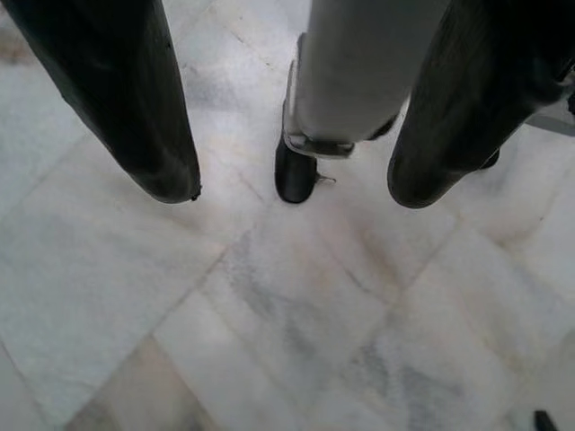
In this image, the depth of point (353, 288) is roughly 61.5 centimetres.
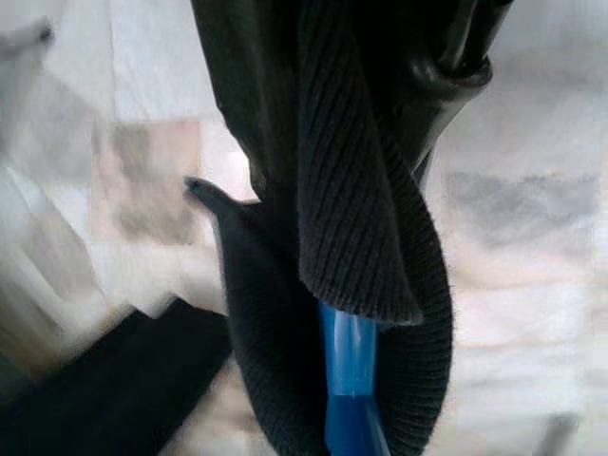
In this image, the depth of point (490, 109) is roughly 63.0 centimetres.
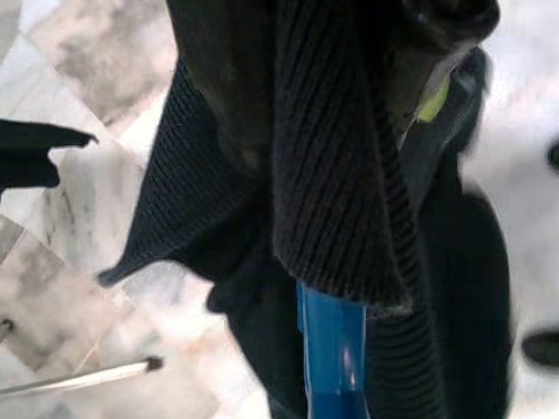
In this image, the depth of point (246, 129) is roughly 6.9 centimetres.
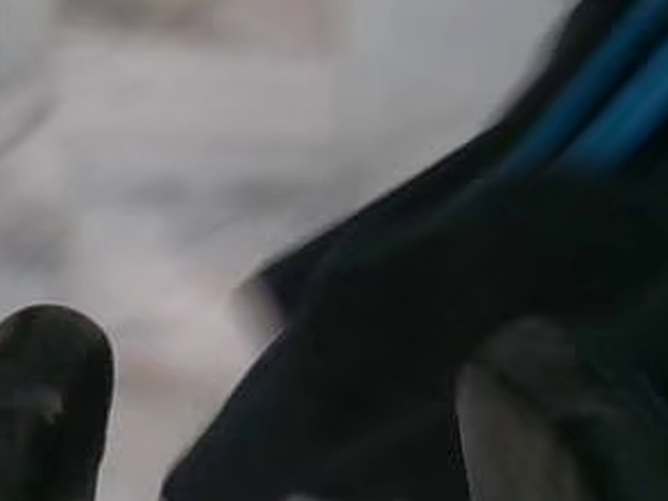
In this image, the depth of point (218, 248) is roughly 85.2 centimetres.
